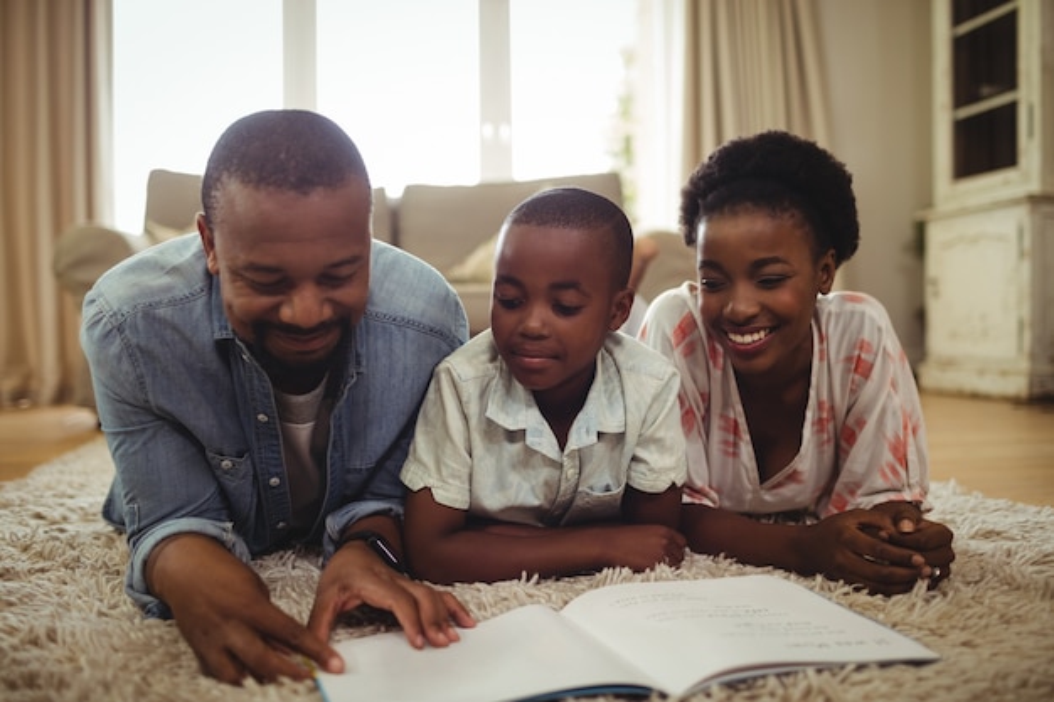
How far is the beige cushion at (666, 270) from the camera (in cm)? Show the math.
Opposite edges: (651, 231), (651, 301)
Real size ≈ 23.2 cm
Size in the image = 301 − 231 = 70 px
Focal length ≈ 800 px
Depth = focal length × real size ÷ size in the image = 800 × 23.2 ÷ 70 = 265.1 cm
